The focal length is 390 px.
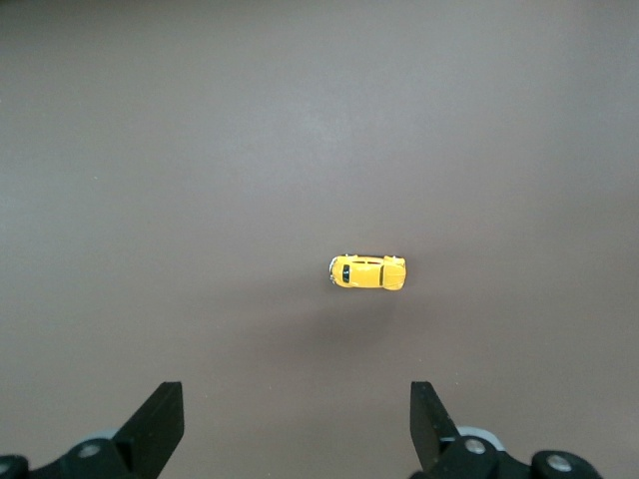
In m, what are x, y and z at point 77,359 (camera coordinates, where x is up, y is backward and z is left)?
(-0.184, -0.607, 0.388)

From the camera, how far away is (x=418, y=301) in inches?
23.04

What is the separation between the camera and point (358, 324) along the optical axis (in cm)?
59.1

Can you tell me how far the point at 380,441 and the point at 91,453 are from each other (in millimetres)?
598

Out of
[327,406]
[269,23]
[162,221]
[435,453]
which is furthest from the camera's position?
[327,406]

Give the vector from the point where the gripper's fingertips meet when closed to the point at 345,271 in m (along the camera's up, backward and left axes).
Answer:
(0.023, -0.384, -0.043)

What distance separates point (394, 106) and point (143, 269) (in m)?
0.443

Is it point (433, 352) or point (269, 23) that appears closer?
point (269, 23)

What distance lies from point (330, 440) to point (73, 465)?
58.6 cm

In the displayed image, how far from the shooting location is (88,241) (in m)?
0.580

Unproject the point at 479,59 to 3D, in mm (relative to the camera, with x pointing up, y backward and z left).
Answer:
(257, -534, -218)

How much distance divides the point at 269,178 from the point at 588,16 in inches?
19.32

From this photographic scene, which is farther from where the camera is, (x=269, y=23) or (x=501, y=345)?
(x=501, y=345)

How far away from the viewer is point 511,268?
575mm

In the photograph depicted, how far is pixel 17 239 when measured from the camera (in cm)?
58.1

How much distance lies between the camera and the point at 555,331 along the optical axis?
1.928 feet

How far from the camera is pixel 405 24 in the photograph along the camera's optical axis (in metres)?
0.529

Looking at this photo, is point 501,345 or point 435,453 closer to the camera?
point 435,453

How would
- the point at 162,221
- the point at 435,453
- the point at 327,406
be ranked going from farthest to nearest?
the point at 327,406 > the point at 162,221 > the point at 435,453

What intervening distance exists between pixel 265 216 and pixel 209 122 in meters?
0.155

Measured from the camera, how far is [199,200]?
1.864ft

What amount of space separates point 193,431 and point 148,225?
33.9cm

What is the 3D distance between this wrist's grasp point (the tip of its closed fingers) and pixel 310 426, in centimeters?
50.8

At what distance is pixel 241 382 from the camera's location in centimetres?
60.8

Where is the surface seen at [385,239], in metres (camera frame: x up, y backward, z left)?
(0.006, -0.572, -0.093)

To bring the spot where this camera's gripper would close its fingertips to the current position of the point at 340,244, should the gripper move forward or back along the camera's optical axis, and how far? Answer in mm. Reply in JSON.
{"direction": "forward", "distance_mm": 410}

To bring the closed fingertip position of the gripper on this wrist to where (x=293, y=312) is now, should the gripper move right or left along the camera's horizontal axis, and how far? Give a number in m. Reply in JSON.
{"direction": "left", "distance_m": 0.035}
